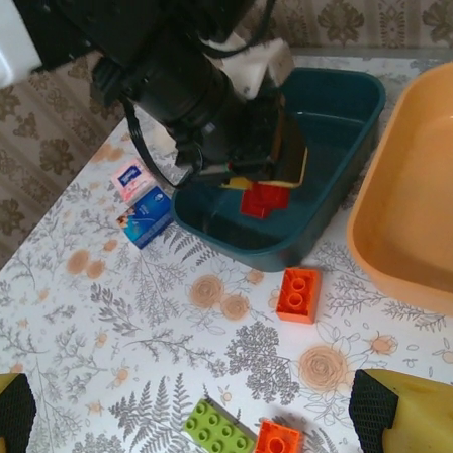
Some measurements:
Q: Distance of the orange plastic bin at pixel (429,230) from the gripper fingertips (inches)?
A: 13.9
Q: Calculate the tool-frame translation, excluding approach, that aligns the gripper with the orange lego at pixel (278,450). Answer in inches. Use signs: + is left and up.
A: [-2.8, -8.3]
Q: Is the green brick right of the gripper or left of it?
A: right
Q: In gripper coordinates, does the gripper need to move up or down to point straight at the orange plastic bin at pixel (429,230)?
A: down
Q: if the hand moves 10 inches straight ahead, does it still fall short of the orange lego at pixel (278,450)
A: no
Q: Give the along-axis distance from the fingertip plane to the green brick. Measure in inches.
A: 6.8
